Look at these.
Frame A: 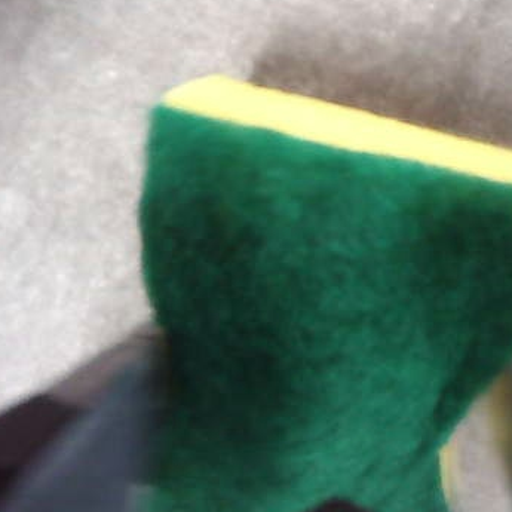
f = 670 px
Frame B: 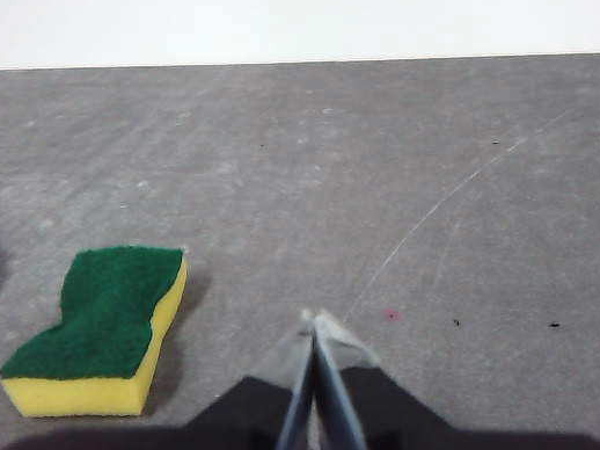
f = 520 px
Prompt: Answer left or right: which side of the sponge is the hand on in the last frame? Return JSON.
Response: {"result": "right"}

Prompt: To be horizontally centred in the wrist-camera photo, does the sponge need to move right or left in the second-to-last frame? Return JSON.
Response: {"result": "left"}

